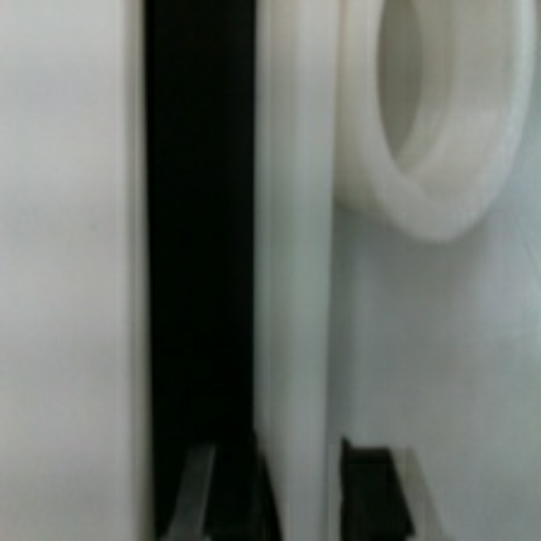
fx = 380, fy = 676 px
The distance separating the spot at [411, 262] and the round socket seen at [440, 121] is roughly 2.0 centimetres.
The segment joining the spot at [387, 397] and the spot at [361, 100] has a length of 4.8 centimetres.
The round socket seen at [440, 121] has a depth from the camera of 9.1 centimetres.
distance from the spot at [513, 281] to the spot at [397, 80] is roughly 4.7 centimetres
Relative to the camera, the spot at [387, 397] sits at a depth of 10.0 centimetres.
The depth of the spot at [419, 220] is 7.6 centimetres.
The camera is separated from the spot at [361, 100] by 7.2 centimetres.
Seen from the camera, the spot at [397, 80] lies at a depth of 9.1 centimetres.
